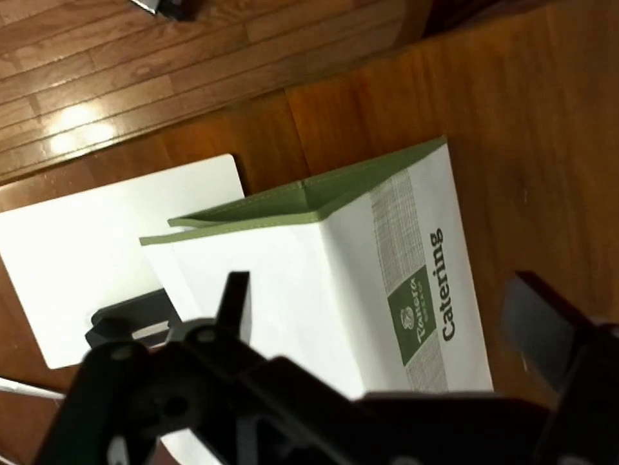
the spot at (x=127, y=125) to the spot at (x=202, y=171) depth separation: 30 inches
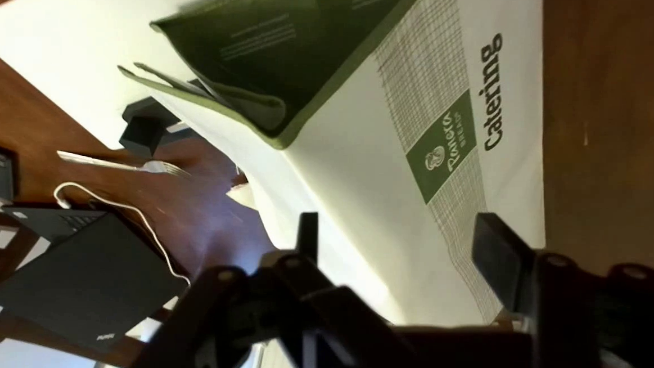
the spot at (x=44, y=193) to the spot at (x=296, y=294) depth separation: 23 inches
